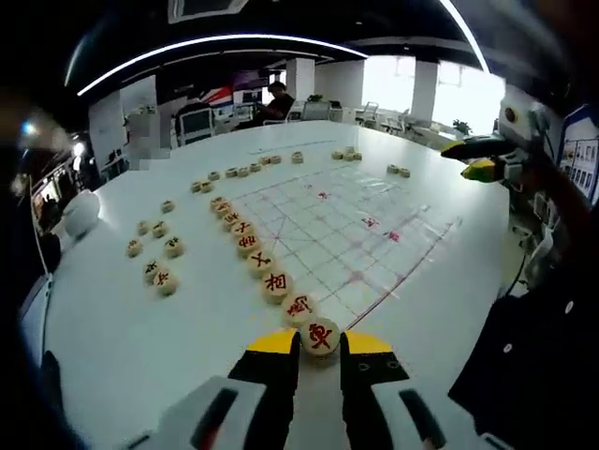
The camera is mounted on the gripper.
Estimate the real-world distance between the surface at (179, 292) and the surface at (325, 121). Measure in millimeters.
Just about 1240 mm.
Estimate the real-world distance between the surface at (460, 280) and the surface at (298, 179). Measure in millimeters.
Just about 294 mm.
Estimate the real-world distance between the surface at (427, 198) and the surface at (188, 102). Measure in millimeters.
Just about 2833 mm.
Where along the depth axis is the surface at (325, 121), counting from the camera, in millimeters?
It's roughly 1070 mm from the lens.
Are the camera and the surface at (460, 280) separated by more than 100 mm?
Yes
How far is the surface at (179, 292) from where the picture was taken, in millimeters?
About 153 mm.
